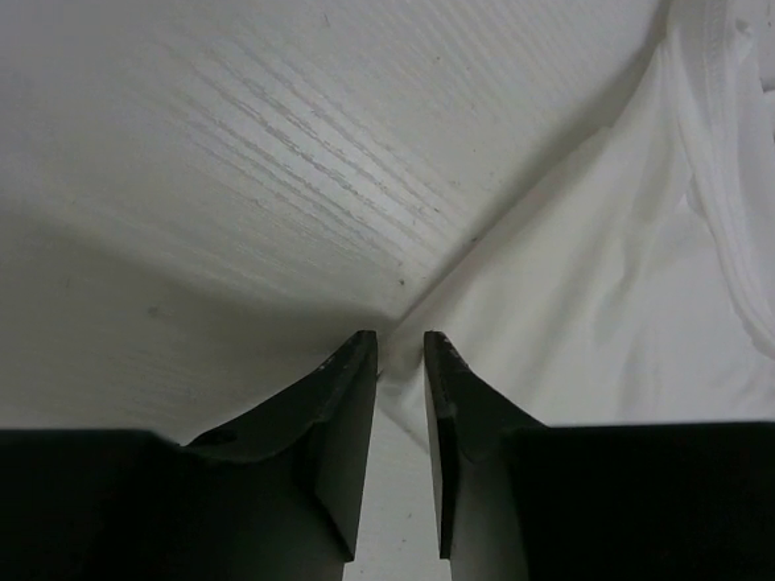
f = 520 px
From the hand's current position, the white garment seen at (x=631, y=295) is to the right.
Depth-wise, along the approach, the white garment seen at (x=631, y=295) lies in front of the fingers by 5.6 centimetres.
